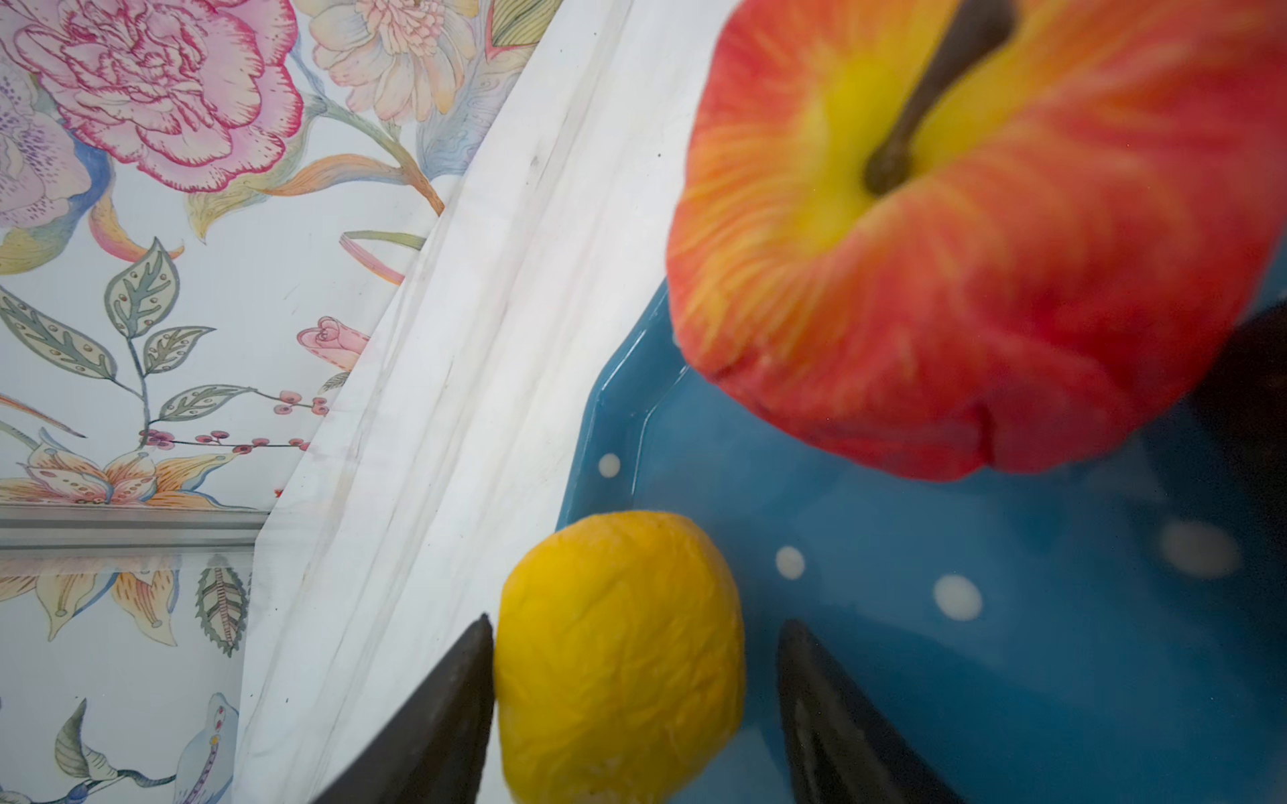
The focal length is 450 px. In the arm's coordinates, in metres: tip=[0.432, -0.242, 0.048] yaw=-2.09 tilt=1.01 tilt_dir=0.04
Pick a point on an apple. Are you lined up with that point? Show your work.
Apple: at (981, 216)
Spot straight below the gripper: (638, 646)
Error right in the image ≈ 0.071 m
Error up in the image ≈ 0.044 m
Image right, in the arm's axes = (cos(yaw), sin(yaw)) = (cos(-2.09), sin(-2.09)) = (-0.496, -0.868)
Image up, in the arm's axes = (-sin(yaw), cos(yaw)) = (0.868, -0.496)
Move = error right × image right + error up × image up = 0.071 × (-0.496, -0.868) + 0.044 × (0.868, -0.496) = (0.003, -0.083) m
New position = tip + move = (0.432, -0.242) + (0.003, -0.083) = (0.435, -0.325) m
Length of the move = √(0.003² + (-0.083)²) = 0.083 m
Lined up (within 0.02 m)? 0.083 ≥ 0.02, so no
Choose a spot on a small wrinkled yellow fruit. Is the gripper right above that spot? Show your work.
Small wrinkled yellow fruit: at (619, 629)
Spot straight below the gripper: (638, 646)
Error right in the image ≈ 0.013 m (measured parallel to the ground, though from here the point appears left of the landing spot)
Error up in the image ≈ 0.006 m
Image right, in the arm's axes = (cos(yaw), sin(yaw)) = (cos(-2.09), sin(-2.09)) = (-0.496, -0.868)
Image up, in the arm's axes = (-sin(yaw), cos(yaw)) = (0.868, -0.496)
Move = error right × image right + error up × image up = 0.013 × (-0.496, -0.868) + 0.006 × (0.868, -0.496) = (-0.001, -0.014) m
New position = tip + move = (0.432, -0.242) + (-0.001, -0.014) = (0.431, -0.256) m
Length of the move = √((-0.001)² + (-0.014)²) = 0.014 m
Lined up (within 0.02 m)? 0.014 < 0.02, so yes
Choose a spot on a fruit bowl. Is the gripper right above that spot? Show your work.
Fruit bowl: at (1052, 618)
Spot straight below the gripper: (638, 646)
Error right in the image ≈ 0.068 m
Error up in the image ≈ 0.006 m
Image right, in the arm's axes = (cos(yaw), sin(yaw)) = (cos(-2.09), sin(-2.09)) = (-0.496, -0.868)
Image up, in the arm's axes = (-sin(yaw), cos(yaw)) = (0.868, -0.496)
Move = error right × image right + error up × image up = 0.068 × (-0.496, -0.868) + 0.006 × (0.868, -0.496) = (-0.029, -0.062) m
New position = tip + move = (0.432, -0.242) + (-0.029, -0.062) = (0.403, -0.304) m
Length of the move = √((-0.029)² + (-0.062)²) = 0.068 m
Lined up (within 0.02 m)? 0.068 ≥ 0.02, so no
